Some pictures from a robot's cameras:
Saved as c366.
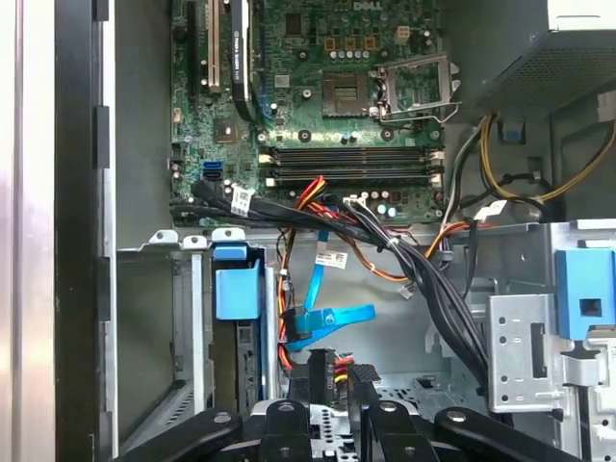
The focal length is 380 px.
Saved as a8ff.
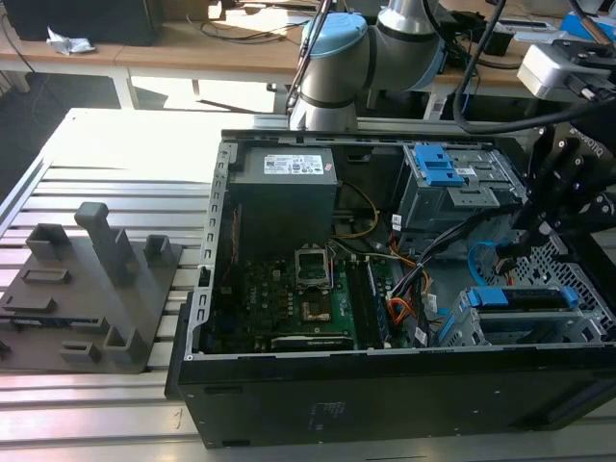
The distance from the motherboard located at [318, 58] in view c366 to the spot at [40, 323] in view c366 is 36 centimetres.
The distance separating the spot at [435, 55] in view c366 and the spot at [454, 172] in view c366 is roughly 10 centimetres.
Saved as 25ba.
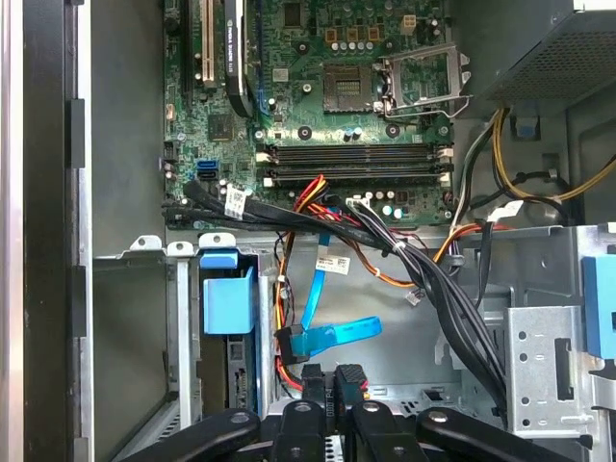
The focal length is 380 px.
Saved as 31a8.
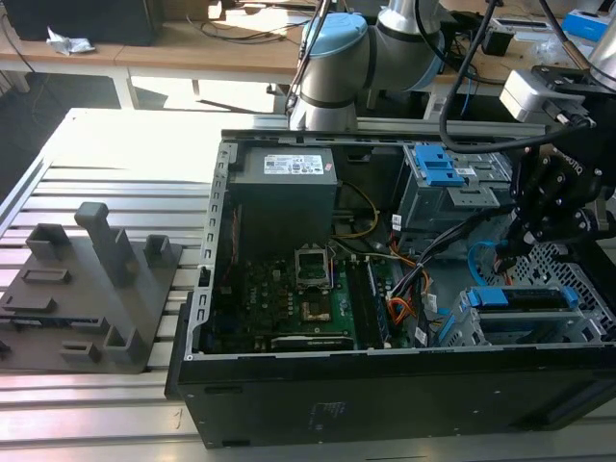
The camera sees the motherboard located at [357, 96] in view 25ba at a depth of 32 centimetres.
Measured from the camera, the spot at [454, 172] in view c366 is 34 centimetres away.
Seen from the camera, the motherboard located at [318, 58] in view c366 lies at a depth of 35 centimetres.
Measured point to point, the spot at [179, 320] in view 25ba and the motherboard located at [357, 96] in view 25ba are 24 centimetres apart.
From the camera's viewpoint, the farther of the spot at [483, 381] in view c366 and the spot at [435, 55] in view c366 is the spot at [435, 55] in view c366.
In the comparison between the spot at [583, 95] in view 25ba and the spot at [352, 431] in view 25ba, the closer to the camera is the spot at [352, 431] in view 25ba.
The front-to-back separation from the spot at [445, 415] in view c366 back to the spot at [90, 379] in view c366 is 7 centimetres.
